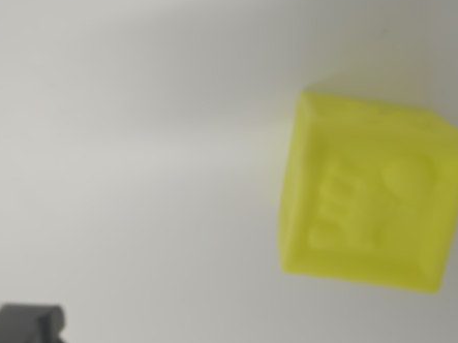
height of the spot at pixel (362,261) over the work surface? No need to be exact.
52 millimetres
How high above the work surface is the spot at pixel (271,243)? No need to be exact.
0 millimetres
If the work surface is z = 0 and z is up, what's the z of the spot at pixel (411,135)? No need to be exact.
50 millimetres
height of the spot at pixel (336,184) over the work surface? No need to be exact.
52 millimetres
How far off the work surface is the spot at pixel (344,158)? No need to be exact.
52 millimetres
